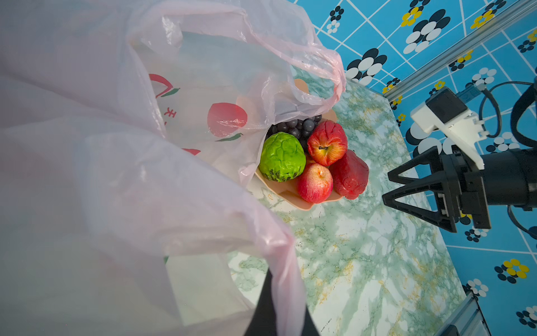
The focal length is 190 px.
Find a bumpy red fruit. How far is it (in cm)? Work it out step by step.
Position in the image: (349, 170)
Endpoints: (335, 190), (364, 162)
Apparent size = √((364 − 335)² + (190 − 162)²) = 40 px
Real size ≈ 7.1 cm
Distance from the camera = focal length × real size ÷ apparent size = 190 × 7.1 ÷ 40 = 33.7 cm
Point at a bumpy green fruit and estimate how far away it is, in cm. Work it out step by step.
Position in the image: (282, 163)
Endpoints: (278, 181), (289, 134)
Apparent size = √((289 − 278)² + (181 − 134)²) = 48 px
Real size ≈ 6.8 cm
Distance from the camera = focal length × real size ÷ apparent size = 190 × 6.8 ÷ 48 = 26.9 cm
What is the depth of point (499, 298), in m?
0.57
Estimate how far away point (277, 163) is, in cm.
26.3
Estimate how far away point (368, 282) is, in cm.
38.7
